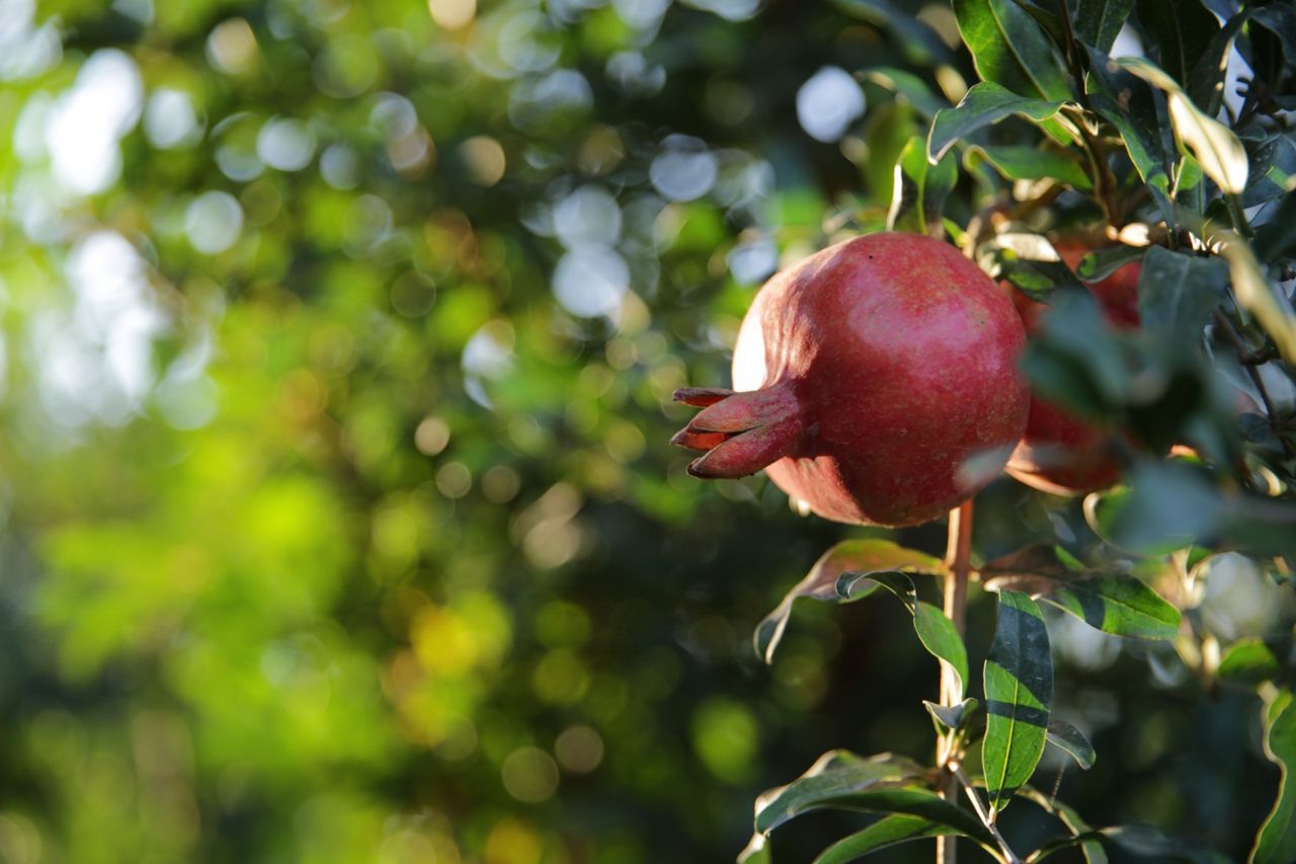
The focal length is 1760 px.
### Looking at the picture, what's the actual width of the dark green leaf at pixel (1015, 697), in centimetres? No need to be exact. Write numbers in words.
Two centimetres.

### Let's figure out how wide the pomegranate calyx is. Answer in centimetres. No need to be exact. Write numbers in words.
Two centimetres.

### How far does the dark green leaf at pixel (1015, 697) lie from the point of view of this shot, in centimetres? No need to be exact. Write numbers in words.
Forty-nine centimetres.

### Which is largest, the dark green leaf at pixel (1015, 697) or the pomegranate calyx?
The dark green leaf.

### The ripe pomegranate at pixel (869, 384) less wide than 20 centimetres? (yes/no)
Yes.

